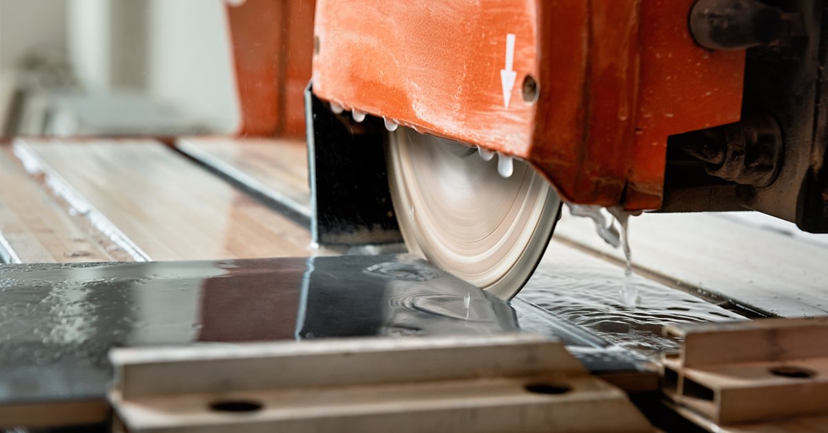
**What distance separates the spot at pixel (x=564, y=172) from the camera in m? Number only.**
1.50

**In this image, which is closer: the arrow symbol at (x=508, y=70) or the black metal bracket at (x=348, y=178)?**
arrow symbol

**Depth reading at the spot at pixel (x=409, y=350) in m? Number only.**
1.41

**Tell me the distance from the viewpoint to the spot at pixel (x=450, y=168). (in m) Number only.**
2.00

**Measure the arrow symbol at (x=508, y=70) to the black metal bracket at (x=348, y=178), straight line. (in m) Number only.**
0.66

